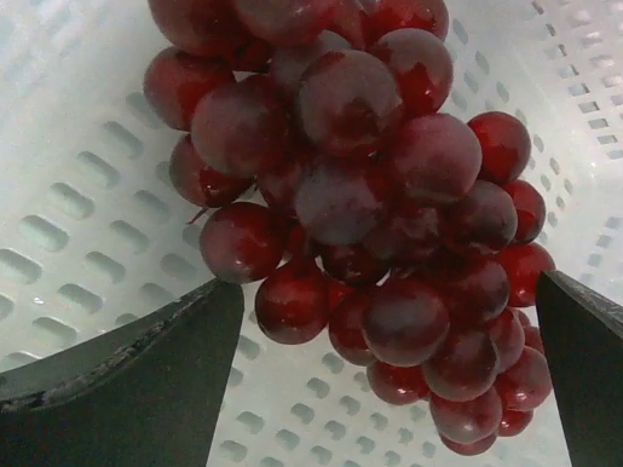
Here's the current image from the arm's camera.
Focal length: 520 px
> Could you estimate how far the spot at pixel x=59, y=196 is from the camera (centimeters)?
About 13.2 centimeters.
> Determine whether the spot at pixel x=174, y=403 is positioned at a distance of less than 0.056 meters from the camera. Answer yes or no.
No.
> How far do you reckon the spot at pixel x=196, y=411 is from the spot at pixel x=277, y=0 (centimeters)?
About 8.9 centimeters.
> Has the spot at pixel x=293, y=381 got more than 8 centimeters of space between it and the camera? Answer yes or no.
Yes.
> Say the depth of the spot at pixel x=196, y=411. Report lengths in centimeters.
About 12.2 centimeters.
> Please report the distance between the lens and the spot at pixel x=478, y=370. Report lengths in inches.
About 4.5 inches.
